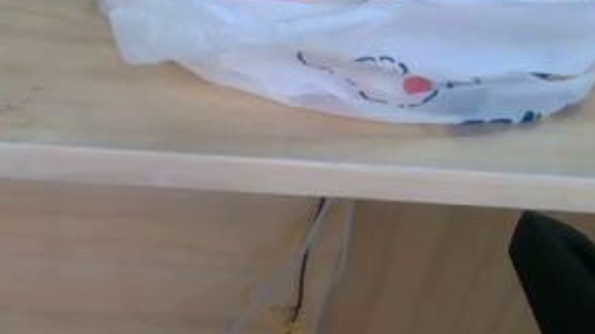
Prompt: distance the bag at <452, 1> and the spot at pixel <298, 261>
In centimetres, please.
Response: Approx. 63.0 cm

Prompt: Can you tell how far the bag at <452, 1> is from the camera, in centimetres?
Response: Approx. 32.2 cm

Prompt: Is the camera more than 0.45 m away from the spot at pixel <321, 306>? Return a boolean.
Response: True

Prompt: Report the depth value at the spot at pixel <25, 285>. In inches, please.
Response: Approx. 36.3 in

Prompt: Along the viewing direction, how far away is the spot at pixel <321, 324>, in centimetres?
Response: Approx. 95.6 cm

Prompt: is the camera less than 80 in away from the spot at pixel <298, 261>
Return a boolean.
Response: True

